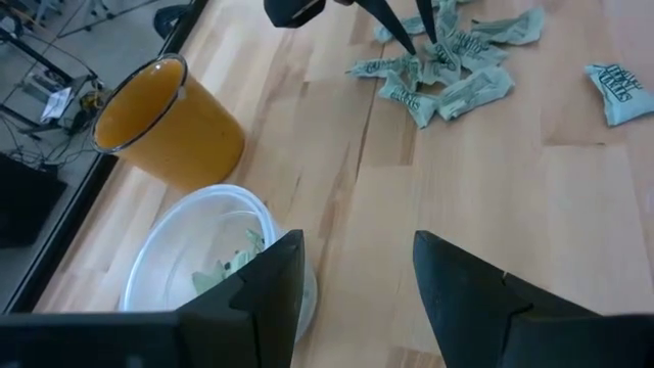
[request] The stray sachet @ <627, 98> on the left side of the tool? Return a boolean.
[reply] false
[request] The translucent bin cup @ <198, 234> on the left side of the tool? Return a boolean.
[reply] true
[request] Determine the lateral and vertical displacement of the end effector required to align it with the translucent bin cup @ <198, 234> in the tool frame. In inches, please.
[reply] 3.9 in to the left and 2.1 in down.
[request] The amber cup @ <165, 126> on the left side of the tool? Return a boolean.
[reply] true
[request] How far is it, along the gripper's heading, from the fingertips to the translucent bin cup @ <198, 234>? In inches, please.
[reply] Approximately 4.1 in.
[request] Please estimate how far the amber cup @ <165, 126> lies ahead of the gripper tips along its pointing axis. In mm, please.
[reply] Roughly 171 mm.
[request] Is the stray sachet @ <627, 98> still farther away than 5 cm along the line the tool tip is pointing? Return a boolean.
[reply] true
